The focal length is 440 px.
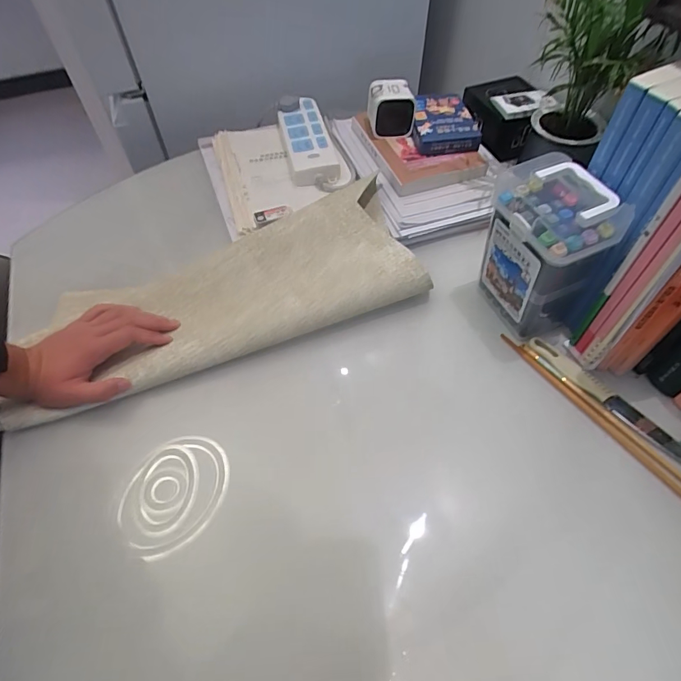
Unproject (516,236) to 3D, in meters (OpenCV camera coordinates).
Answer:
(0.183, -0.109, 0.460)

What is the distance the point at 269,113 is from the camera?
2.613 feet

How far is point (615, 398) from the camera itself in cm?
49.2

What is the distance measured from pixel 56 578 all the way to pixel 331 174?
630mm

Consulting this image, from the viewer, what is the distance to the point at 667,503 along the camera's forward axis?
0.436 m

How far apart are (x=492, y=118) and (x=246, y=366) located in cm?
55.2

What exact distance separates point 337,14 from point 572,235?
1.550ft

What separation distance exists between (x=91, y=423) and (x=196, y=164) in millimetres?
499

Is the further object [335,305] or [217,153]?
[217,153]

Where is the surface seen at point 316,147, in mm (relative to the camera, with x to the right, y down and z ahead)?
(-40, -318, 728)

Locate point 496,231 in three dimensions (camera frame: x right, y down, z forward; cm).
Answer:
(17.6, -12.3, 49.7)

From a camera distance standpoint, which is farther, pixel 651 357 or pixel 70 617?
pixel 651 357

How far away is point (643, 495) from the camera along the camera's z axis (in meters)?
0.443

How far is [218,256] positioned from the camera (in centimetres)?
58.5

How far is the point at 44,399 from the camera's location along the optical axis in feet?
1.575

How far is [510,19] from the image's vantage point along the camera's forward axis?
1028 millimetres

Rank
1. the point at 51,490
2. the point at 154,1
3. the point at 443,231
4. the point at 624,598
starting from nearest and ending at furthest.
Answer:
the point at 624,598, the point at 51,490, the point at 443,231, the point at 154,1

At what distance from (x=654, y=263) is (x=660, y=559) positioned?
280 millimetres

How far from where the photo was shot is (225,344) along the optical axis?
1.691ft

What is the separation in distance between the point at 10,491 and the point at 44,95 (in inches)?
96.52

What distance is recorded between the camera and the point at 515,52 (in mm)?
1119

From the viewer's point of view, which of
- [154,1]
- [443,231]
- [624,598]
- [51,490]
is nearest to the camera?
[624,598]

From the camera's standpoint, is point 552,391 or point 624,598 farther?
point 552,391
